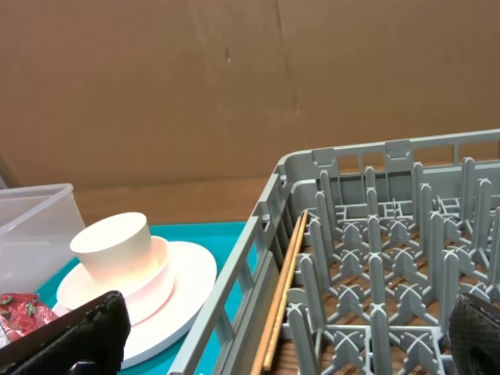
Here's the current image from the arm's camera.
How far should the end effector advance along its axis to be level with the thin wooden stick at pixel (298, 230), in centimetres? Digits only.
=> 29.6
gripper has to go left to reach the thin wooden stick at pixel (298, 230)? Yes or no?
=> no
